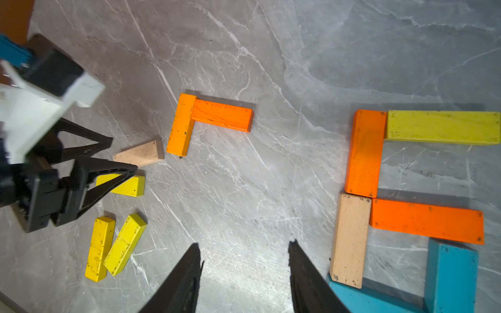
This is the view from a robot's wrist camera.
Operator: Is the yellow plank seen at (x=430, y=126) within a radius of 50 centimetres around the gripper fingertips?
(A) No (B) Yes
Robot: B
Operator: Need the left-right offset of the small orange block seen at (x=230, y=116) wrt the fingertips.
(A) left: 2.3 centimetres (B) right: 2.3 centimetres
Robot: A
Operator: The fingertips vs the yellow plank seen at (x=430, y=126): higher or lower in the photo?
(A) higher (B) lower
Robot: B
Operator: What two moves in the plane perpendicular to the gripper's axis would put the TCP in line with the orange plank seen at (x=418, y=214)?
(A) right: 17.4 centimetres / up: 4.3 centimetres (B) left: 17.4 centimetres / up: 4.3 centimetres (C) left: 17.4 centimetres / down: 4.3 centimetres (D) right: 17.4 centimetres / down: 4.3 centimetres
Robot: D
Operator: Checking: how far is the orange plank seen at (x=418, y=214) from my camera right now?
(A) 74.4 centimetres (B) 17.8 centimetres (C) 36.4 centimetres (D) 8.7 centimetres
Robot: B
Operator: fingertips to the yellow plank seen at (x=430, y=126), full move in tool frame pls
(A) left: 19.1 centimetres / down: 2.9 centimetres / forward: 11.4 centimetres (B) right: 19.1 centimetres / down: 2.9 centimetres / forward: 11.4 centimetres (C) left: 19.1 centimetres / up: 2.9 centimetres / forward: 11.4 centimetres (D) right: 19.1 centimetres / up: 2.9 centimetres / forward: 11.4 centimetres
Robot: D
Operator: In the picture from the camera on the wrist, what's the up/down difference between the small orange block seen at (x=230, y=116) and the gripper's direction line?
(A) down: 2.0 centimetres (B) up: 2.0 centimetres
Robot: B
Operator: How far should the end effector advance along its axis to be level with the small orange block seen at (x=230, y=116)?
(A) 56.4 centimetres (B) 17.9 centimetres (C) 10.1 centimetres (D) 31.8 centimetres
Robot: B
